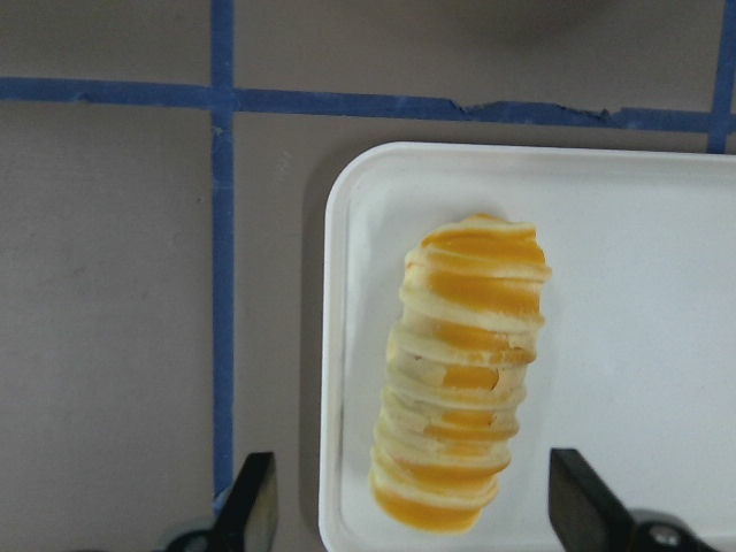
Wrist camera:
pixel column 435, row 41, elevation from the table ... 0 mm
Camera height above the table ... 255 mm
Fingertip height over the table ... 111 mm
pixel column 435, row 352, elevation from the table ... 42 mm
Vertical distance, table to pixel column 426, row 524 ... 51 mm
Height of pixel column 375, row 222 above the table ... 0 mm
